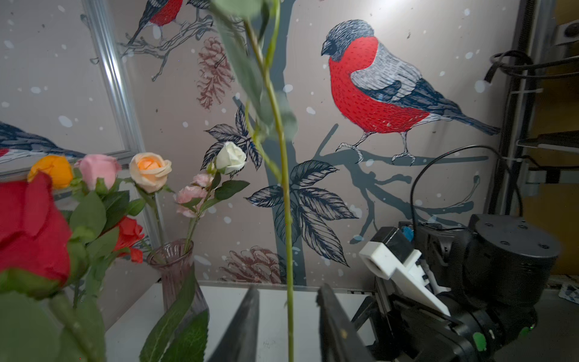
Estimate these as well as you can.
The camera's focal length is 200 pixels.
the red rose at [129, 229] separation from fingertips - 14 inches
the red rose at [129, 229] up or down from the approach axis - down
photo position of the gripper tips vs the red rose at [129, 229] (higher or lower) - lower
